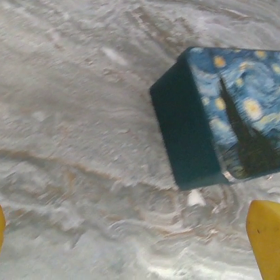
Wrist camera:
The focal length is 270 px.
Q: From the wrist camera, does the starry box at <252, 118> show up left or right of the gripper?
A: right
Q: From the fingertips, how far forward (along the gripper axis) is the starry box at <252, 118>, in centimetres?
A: 15.4 centimetres
